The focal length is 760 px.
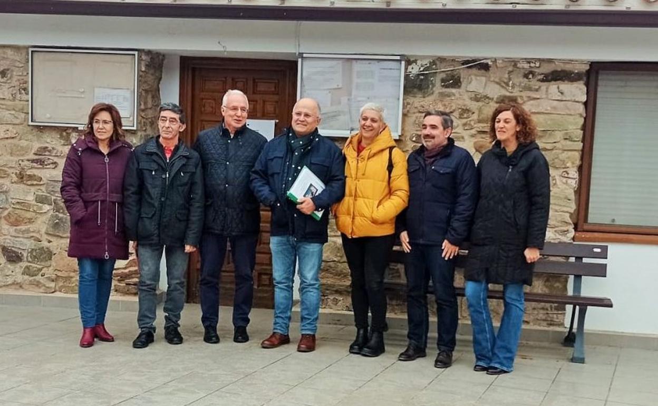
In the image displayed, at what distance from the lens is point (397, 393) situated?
4660 mm

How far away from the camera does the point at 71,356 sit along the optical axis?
17.3 ft

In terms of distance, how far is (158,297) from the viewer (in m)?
6.95

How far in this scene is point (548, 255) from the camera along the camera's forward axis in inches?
236

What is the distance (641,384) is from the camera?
513 centimetres

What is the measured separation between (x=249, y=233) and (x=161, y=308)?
5.95 feet

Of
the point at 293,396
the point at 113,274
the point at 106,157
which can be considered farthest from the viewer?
the point at 113,274

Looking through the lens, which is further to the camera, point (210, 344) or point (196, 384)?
point (210, 344)

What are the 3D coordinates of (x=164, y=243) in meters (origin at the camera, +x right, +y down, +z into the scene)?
(-1.20, 0.29, 5.54)

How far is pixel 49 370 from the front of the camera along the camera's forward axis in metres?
4.91

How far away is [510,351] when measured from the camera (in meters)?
5.21

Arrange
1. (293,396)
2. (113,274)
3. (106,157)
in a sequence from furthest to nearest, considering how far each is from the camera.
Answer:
(113,274) > (106,157) > (293,396)

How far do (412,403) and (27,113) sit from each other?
443cm

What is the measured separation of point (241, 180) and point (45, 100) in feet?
7.62

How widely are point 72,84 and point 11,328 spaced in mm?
2161

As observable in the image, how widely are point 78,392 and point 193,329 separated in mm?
1760

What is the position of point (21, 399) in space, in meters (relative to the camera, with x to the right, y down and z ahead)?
(-1.76, 1.12, 4.33)

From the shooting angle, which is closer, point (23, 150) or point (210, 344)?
point (210, 344)

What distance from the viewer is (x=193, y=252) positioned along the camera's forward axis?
693cm

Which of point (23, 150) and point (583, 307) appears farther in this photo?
point (23, 150)

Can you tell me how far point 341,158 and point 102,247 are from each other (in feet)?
6.03

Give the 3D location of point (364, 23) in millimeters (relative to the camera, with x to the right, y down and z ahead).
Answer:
(296, -1488, 6297)

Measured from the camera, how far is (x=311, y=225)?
18.0 ft
